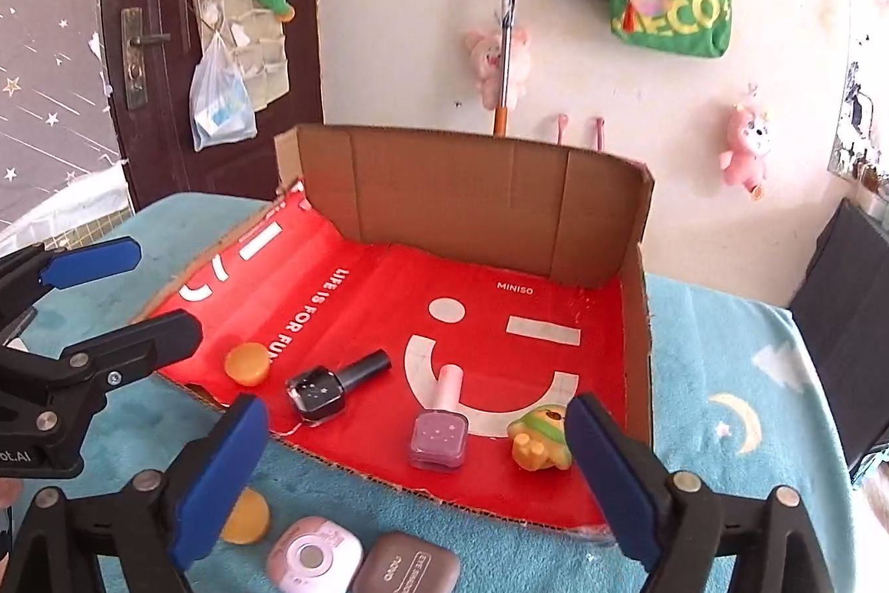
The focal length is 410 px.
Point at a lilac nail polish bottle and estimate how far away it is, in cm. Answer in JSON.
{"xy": [438, 443], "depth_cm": 22.9}
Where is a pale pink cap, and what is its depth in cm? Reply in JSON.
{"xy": [448, 387], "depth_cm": 26.8}
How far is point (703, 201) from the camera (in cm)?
96.6
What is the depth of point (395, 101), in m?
1.269
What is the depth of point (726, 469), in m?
0.207
